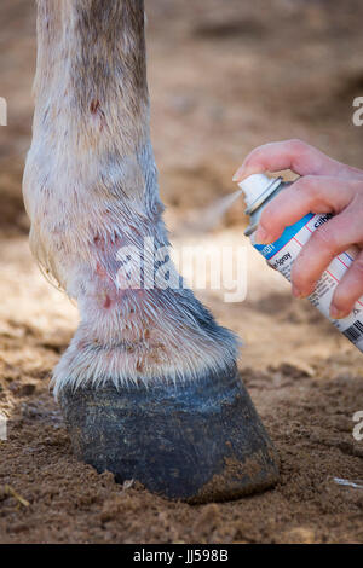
The estimated depth of the spray nozzle from the camera is 57 centimeters.
Of the dark hoof seen at column 174, row 438 and the spray nozzle, the object with the longer maximum extent is the dark hoof.
